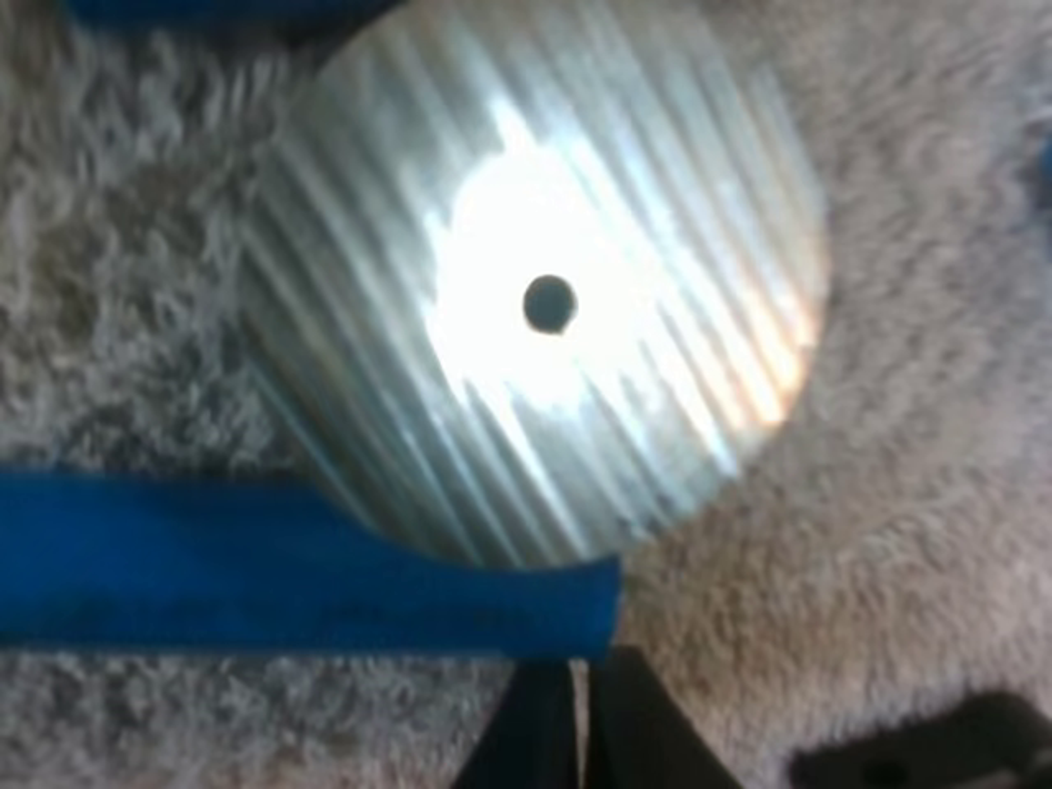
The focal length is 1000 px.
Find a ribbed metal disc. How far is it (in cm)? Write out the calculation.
Location: (538, 272)
Edges: (244, 284), (825, 284)
Span in pixels = 825 - 244 = 581 px
True span ≈ 4.9 cm
Distance from the camera = focal length * true span / span in pixels = 1000 * 4.9 / 581 = 8.4 cm
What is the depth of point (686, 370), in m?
0.088
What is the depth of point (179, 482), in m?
0.106
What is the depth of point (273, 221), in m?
0.077
